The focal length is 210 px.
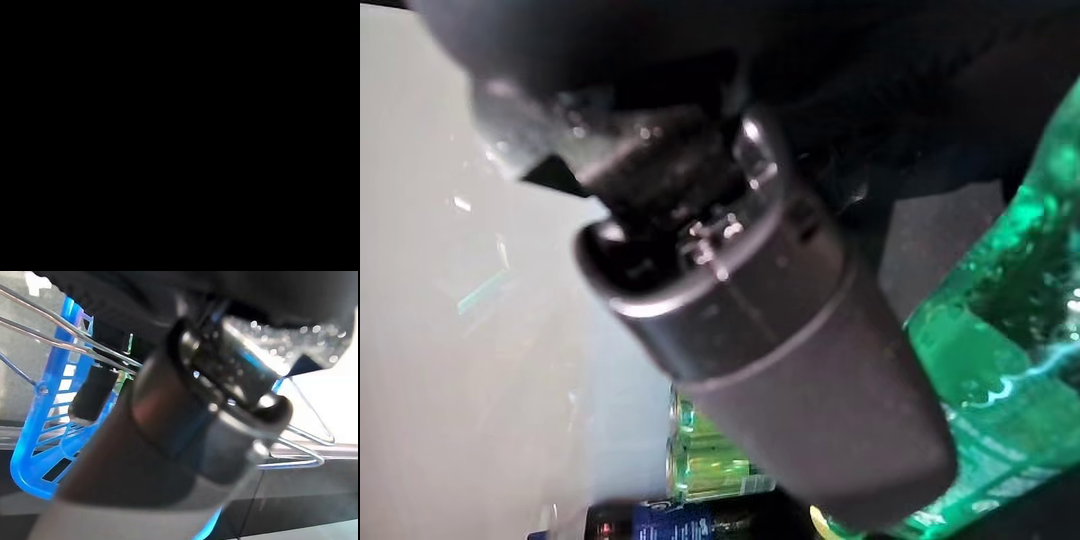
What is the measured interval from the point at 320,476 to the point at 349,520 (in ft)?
1.313

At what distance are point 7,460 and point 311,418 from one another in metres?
0.871

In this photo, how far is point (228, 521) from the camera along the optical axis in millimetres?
606

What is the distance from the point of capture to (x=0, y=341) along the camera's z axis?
432 millimetres

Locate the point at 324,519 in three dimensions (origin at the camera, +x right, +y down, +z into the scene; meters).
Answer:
(0.561, 0.439, 0.767)

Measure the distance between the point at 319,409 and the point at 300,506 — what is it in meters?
0.354

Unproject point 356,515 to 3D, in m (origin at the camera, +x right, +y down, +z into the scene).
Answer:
(0.761, 0.473, 0.845)

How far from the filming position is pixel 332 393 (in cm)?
76.4

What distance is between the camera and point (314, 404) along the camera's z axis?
74.7 cm

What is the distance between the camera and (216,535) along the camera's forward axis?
23.96 inches

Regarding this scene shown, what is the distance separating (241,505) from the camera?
1.961 feet

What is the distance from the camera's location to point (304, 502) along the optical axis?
68.7 centimetres

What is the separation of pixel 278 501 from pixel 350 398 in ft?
1.685

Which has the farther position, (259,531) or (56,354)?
(259,531)

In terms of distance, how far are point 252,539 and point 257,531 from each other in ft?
0.095

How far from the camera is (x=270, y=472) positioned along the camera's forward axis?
0.587 meters

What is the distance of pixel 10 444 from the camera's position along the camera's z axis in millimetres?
377

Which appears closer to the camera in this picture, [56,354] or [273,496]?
[56,354]

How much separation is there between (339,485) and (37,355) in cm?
99.0

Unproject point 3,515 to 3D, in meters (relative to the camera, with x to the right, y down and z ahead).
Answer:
(-0.330, 0.207, 0.394)
